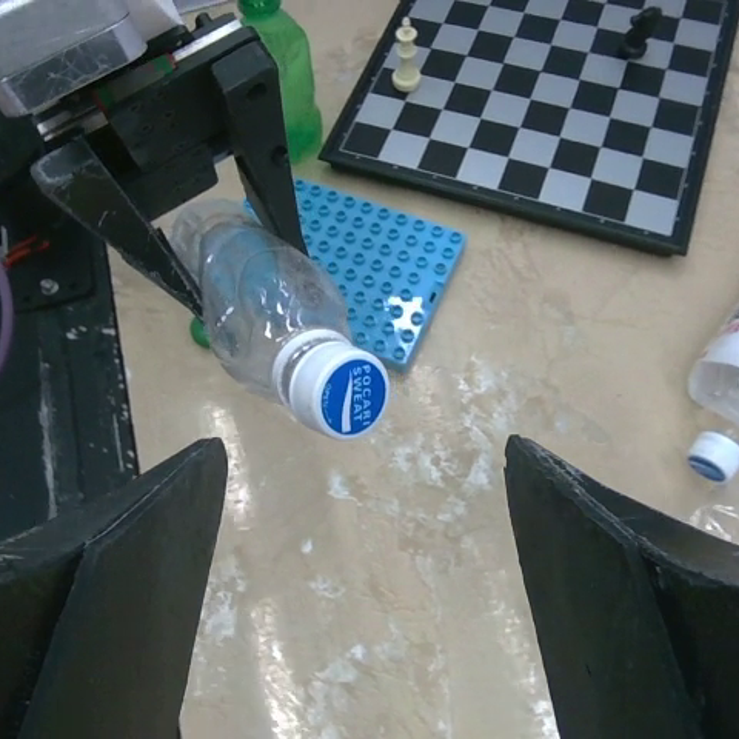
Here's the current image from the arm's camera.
[request] Determine whether the white cap at pixel (718, 454) is down or up from the green bottle in the image.
[reply] down
[request] Moving the green bottle toward the white cap at pixel (718, 454): is that a move to the left or to the right in this view?
[reply] right
